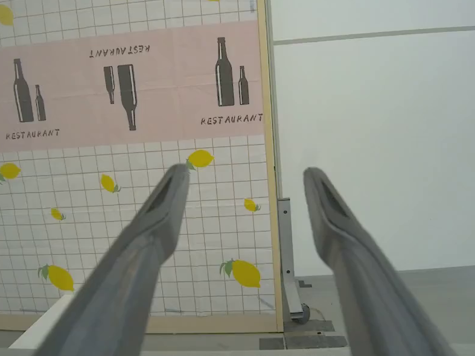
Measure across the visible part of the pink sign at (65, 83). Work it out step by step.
Real size ≈ 30.6 cm
Edges: (63, 41), (70, 146)
Size in pixels = √((70 - 63)² + (146 - 41)²) = 105 px
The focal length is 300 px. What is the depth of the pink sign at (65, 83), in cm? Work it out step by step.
Depth = focal length · real size / size in pixels = 300 · 30.6 / 105 = 87.4 cm
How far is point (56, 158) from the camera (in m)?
0.89
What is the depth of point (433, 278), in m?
1.03
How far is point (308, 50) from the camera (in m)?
0.97
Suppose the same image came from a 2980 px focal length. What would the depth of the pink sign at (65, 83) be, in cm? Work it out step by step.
Depth = focal length · real size / size in pixels = 2980 · 30.6 / 105 = 868.5 cm
